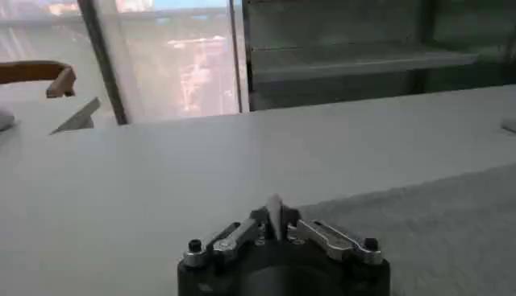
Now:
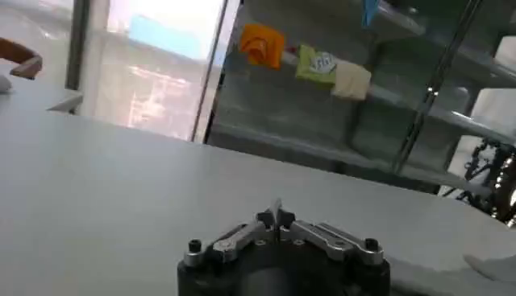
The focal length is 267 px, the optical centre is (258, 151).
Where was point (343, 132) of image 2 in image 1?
[417, 29]
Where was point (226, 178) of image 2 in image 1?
[280, 162]
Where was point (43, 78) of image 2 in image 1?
[85, 85]
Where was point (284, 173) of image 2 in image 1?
[362, 120]
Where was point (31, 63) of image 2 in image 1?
[63, 76]
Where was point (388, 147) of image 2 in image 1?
[494, 26]
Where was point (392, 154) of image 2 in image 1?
[503, 33]
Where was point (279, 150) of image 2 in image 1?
[339, 78]
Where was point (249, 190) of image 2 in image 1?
[319, 172]
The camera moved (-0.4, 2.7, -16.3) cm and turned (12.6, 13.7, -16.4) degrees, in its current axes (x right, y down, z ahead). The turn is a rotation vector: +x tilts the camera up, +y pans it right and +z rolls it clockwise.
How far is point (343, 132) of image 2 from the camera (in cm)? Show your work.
Match in image 1: (417, 29)
Lens distortion: small
Corrected for the turn = (417, 29) rotated by (-12.6, -13.7, 16.4) degrees = (350, 136)
Parallax in x = 350 - 343 = 7 px, too small to triangulate
Depth by eye: about 171.3 cm
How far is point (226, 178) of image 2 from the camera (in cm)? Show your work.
Match in image 1: (280, 162)
Lens distortion: small
Corrected for the turn = (280, 162) rotated by (-12.6, -13.7, 16.4) degrees = (203, 219)
Parallax in y = 219 - 178 = 41 px
Pixels from centre = 219 - 151 = 68 px
Depth = (focal length * move down - pixels from centre * move ahead) / parallax = (267 * 2.7 - 68 * (-16.3)) / 41 = (720.9 - (-1108.4)) / 41 = 1829.3 / 41 = 44.6 cm
